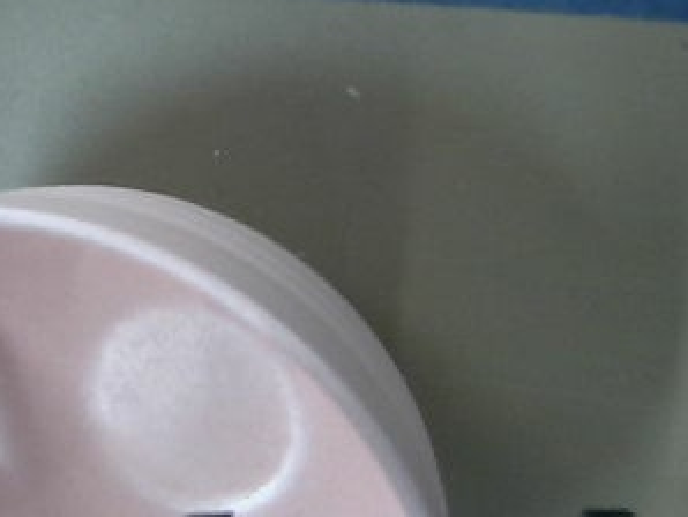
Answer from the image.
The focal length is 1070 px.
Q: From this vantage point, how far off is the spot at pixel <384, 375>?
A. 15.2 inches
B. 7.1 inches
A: B.
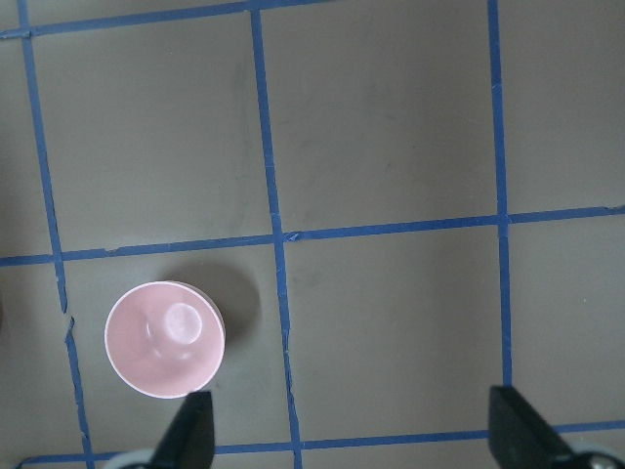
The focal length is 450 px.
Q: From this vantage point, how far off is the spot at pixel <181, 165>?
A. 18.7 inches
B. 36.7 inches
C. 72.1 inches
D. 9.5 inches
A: A.
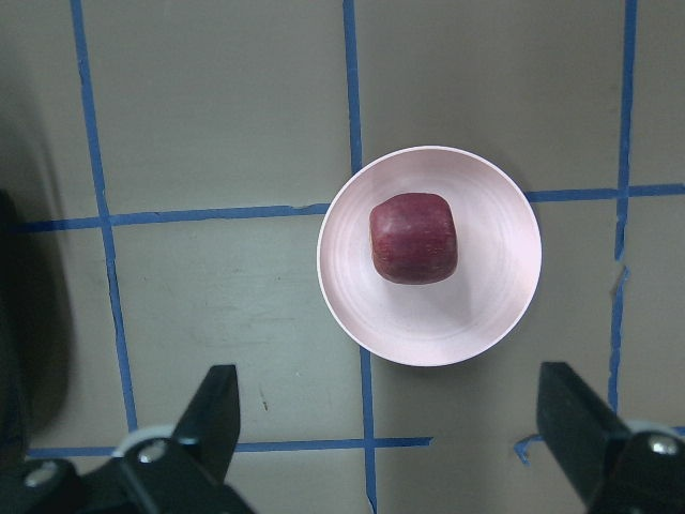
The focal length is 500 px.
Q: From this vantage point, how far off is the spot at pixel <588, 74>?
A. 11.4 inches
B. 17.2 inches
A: B.
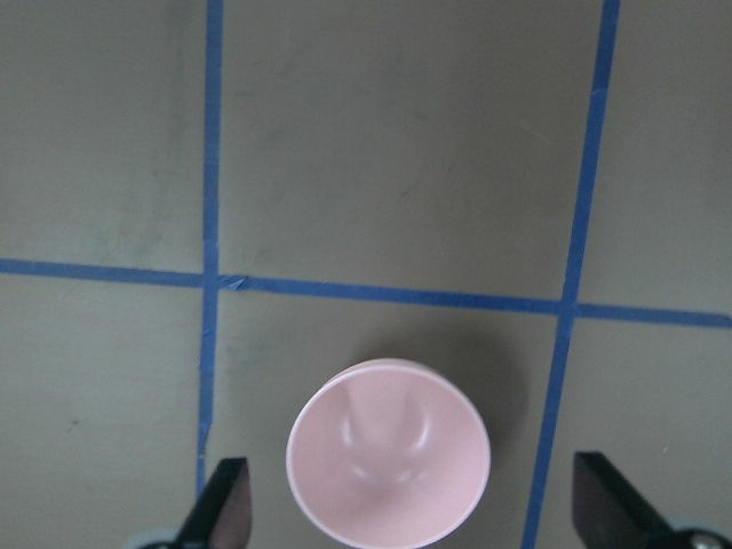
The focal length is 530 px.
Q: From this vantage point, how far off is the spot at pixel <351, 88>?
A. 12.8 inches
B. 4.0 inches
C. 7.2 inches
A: A.
